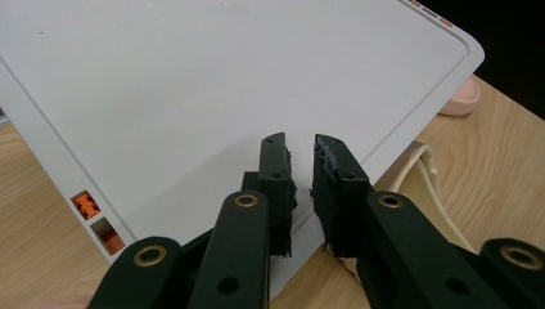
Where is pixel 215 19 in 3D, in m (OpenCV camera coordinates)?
(-0.032, -0.075, 0.155)

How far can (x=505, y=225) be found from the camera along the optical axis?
323mm

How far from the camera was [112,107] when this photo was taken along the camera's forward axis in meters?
0.10

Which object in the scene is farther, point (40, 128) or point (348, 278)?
point (348, 278)

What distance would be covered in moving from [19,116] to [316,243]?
0.12 m

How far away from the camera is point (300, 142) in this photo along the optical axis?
0.11m

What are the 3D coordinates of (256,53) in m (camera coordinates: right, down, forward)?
(-0.008, -0.052, 0.144)

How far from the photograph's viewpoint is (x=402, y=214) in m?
0.07

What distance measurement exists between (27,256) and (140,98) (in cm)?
21.7

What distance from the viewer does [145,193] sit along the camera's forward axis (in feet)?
0.28

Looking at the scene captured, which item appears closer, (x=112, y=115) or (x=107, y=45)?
(x=112, y=115)

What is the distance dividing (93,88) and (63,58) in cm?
2.1

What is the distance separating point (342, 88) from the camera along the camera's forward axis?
0.14m

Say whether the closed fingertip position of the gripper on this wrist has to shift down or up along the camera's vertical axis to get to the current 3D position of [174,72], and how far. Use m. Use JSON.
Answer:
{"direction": "up", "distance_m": 0.037}

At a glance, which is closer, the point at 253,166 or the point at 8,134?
the point at 253,166

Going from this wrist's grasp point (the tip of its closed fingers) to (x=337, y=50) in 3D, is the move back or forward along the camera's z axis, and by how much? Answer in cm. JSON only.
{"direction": "forward", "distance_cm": 5.0}

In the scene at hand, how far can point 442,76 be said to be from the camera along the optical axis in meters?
0.16

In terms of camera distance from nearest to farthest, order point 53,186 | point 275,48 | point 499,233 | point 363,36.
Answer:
point 275,48 < point 363,36 < point 53,186 < point 499,233

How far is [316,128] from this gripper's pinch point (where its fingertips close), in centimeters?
1.7

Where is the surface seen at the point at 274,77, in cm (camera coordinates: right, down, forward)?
(0.1, -3.7, 13.4)

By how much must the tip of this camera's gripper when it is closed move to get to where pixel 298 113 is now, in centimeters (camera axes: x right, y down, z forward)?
(0.1, -1.9, 0.9)

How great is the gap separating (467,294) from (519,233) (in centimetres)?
37.8

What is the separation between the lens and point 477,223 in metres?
0.32

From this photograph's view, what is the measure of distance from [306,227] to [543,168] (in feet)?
1.54

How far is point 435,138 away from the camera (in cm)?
37.8

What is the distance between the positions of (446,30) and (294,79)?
0.13m

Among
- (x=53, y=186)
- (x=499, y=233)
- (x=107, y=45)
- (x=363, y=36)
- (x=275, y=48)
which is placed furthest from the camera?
(x=499, y=233)
